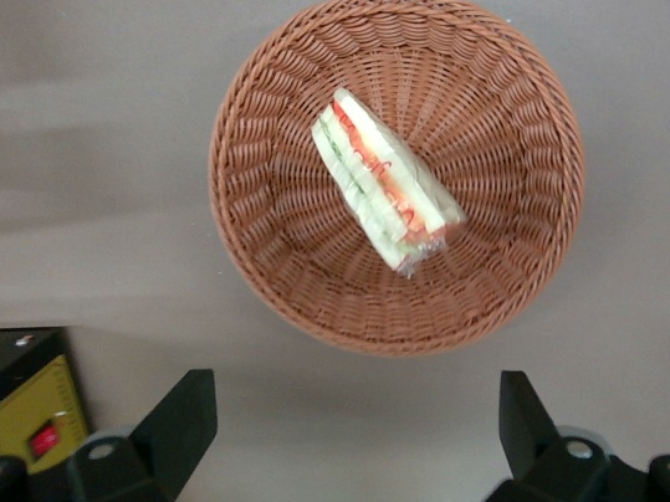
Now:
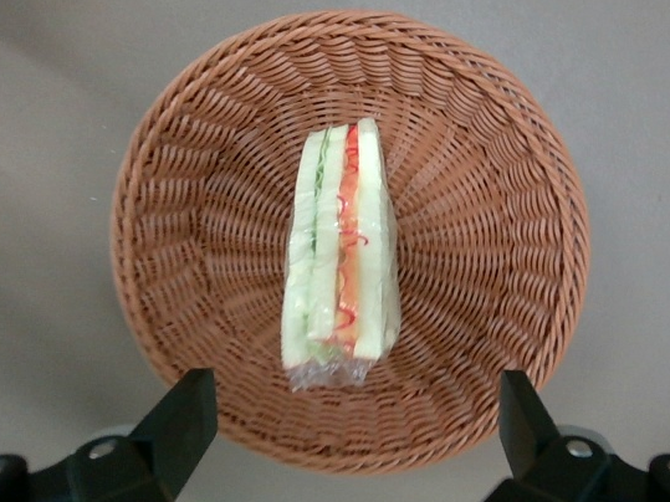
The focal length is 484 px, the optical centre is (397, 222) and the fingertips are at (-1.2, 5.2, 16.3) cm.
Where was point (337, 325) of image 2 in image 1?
[406, 222]
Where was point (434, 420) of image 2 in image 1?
[532, 250]
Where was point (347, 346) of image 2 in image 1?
[421, 230]
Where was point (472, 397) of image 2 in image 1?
[545, 216]
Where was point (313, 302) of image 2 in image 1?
[383, 220]
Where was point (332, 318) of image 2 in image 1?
[400, 221]
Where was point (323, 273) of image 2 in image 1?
[376, 200]
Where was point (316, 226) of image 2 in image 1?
[354, 178]
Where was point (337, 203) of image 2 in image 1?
[356, 155]
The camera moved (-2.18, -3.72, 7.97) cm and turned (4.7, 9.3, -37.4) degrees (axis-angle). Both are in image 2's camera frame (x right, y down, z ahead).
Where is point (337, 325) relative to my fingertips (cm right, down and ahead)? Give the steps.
Match in image 1: (406, 222)
Lens distortion: small
Without the rotation = (406, 222) rotated by (-4.7, -9.3, 37.4) degrees = (318, 240)
Disparity in y = 240 - 325 = -85 px
Pixels from centre = 240 - 222 = 18 px
Depth = (focal length * move down - pixels from centre * move ahead) / disparity = (484 * (-3.72) - 18 * 7.97) / (-85) = (-1800.48 - 143.46) / (-85) = -1943.94 / (-85) = 22.9 cm
Right of the camera = (x - centre x) * depth / focal length = (337 - 397) * 22.9 / 484 = -2.8 cm
Down from the camera = (y - centre y) * depth / focal length = (325 - 222) * 22.9 / 484 = 4.9 cm
Offset = (right, down, depth) - fingertips = (-2.8, 4.9, 22.9) - (-1.2, 5.2, 16.3) = (-1.6, -0.3, 6.6) cm
Between the fingers? no
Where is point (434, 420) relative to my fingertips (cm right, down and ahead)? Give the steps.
Match in image 1: (532, 250)
Lens distortion: small
Without the rotation = (532, 250) rotated by (-4.7, -9.3, 37.4) degrees = (401, 337)
Disparity in y = 337 - 420 = -83 px
Pixels from centre = 337 - 222 = 115 px
Depth = (focal length * move down - pixels from centre * move ahead) / disparity = (484 * (-3.72) - 115 * 7.97) / (-83) = (-1800.48 - 916.55) / (-83) = -2717.03 / (-83) = 32.7 cm
Right of the camera = (x - centre x) * depth / focal length = (434 - 397) * 32.7 / 484 = 2.5 cm
Down from the camera = (y - centre y) * depth / focal length = (420 - 222) * 32.7 / 484 = 13.4 cm
Offset = (right, down, depth) - fingertips = (2.5, 13.4, 32.7) - (-1.2, 5.2, 16.3) = (3.7, 8.2, 16.4) cm
Between the fingers? no
